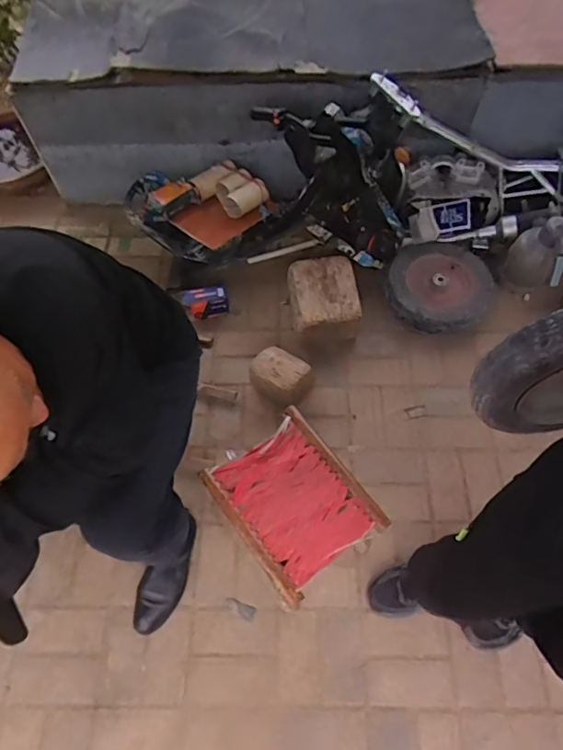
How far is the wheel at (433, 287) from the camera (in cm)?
155.6
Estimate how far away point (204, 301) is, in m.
1.514
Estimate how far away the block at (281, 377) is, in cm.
138.5
